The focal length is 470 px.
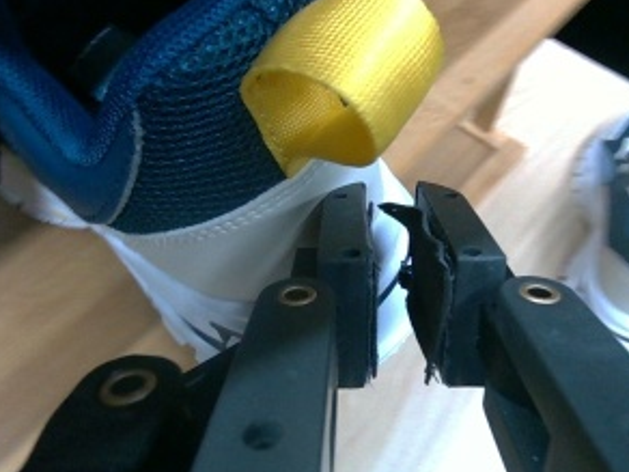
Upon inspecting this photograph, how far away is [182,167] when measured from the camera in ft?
0.343

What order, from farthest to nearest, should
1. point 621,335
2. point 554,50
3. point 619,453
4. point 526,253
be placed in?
1. point 554,50
2. point 526,253
3. point 621,335
4. point 619,453

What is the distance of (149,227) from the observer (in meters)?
0.121

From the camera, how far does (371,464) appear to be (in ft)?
0.997

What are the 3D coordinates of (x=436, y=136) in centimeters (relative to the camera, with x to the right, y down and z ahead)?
(5.0, -4.1, 18.8)

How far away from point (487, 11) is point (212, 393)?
226 millimetres

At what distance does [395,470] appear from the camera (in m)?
0.301

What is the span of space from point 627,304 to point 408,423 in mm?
167

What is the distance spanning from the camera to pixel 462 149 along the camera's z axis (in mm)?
415

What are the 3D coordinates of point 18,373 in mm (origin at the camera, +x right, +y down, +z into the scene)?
(-92, 43, 154)

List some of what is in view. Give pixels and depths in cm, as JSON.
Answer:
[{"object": "shoe", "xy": [171, 173], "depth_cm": 11.0}]

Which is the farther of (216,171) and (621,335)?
(621,335)

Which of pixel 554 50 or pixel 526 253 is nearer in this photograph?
pixel 526 253

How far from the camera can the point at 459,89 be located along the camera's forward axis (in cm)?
19.8

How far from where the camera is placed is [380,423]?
1.034 feet

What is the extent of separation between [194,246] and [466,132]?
0.355m

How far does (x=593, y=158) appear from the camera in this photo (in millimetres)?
382

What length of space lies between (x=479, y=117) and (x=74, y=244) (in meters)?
0.351
